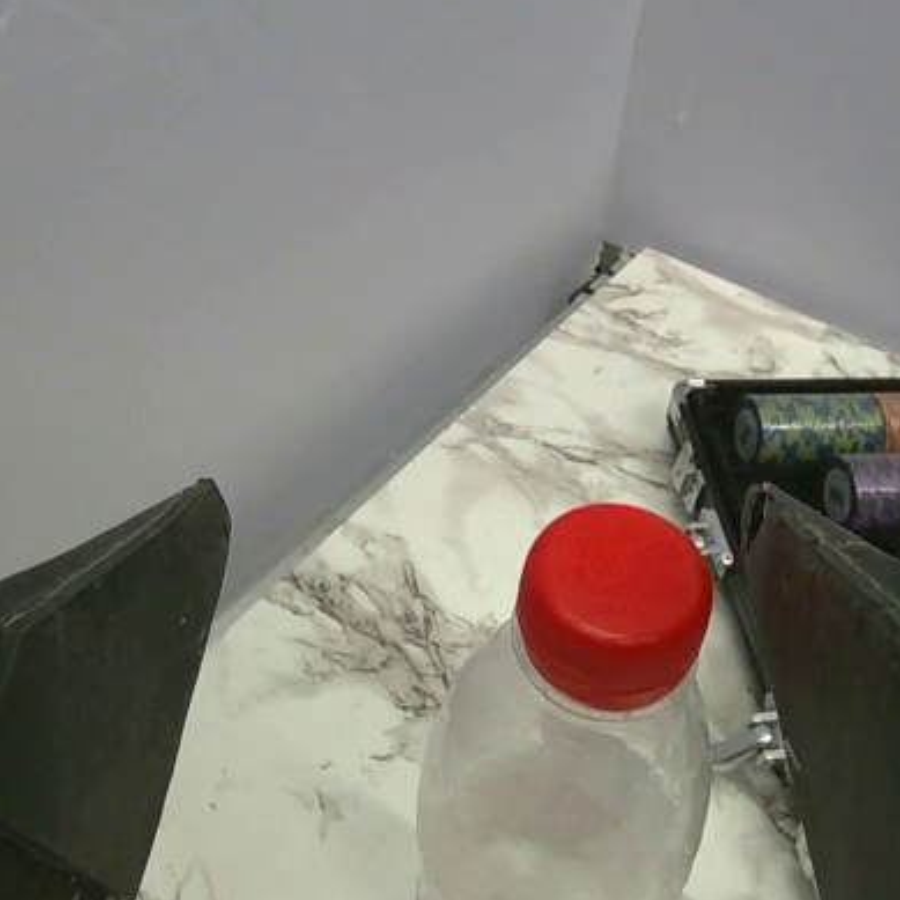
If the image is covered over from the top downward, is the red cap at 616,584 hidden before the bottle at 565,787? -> yes
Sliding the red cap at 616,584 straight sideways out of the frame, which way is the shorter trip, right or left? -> right
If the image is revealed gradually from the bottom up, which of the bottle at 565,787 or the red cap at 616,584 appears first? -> the bottle
